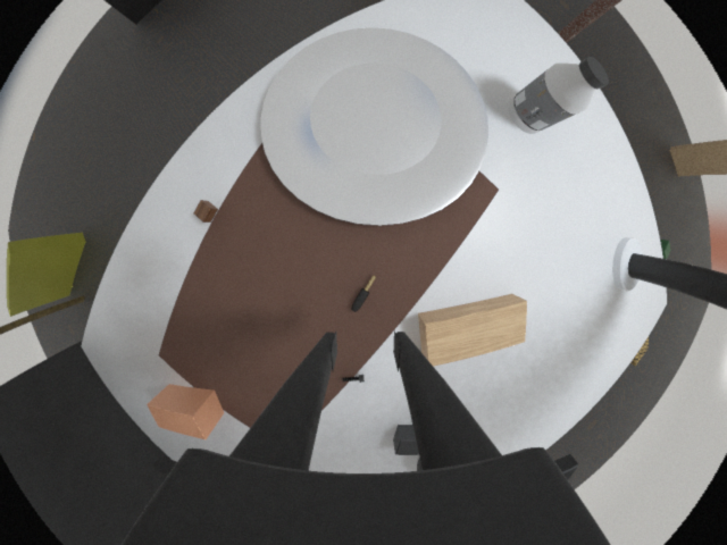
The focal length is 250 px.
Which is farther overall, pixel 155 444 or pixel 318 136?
pixel 155 444

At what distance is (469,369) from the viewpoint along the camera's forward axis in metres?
0.289

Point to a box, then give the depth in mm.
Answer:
(186, 410), 241 mm

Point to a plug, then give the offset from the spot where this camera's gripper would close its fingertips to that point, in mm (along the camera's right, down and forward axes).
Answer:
(361, 296), offset (-3, -17, 110)

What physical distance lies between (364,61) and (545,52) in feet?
0.977

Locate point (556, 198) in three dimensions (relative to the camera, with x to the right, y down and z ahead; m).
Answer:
(0.249, -0.096, 0.250)

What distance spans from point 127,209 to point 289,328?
1666 millimetres

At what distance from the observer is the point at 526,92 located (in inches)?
7.35

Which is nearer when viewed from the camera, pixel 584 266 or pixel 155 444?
pixel 584 266

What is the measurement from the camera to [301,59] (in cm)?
20.9

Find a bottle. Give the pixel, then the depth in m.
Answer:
(557, 94), 0.147 m

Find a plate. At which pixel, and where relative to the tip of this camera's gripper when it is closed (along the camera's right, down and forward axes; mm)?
(374, 126), offset (10, -196, 85)

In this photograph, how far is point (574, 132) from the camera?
0.232m

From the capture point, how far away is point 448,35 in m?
0.212

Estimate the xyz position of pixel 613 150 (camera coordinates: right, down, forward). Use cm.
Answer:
(41.4, -20.2, 23.2)

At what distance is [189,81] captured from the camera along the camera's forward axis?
3.053 ft

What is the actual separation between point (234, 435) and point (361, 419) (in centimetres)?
21.7

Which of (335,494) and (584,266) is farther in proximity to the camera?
(584,266)

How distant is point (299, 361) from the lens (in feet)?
0.934

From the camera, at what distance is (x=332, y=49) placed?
0.683 ft

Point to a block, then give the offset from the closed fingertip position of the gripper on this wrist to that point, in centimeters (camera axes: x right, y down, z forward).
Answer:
(473,328), offset (11.3, 1.6, 9.2)

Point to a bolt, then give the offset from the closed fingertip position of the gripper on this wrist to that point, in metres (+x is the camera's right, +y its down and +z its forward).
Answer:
(353, 378), offset (-0.013, 0.084, 0.131)

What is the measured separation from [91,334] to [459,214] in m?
0.689
